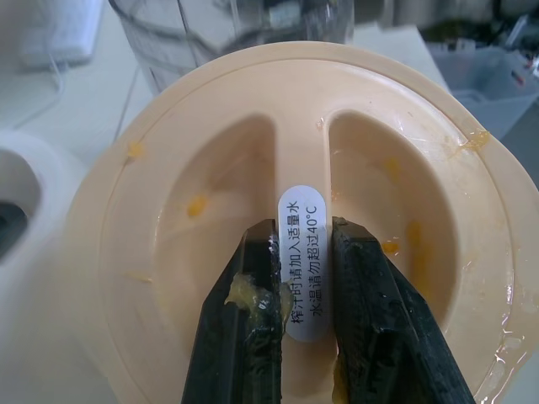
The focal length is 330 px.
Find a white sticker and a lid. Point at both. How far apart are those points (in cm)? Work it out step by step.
White sticker: at (301, 206), depth ≈ 9.0 cm
Lid: at (338, 119), depth ≈ 10.7 cm
Offset across the image ≈ 3.1 cm
Depth offset = 10.7 - 9.0 = 1.7 cm
Straight-line distance = √(offset across the image² + depth offset²) = √(3.1² + 1.7²) = 3.5 cm
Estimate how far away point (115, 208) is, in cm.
10.1
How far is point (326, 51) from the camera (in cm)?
11.7
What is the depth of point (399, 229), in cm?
10.9
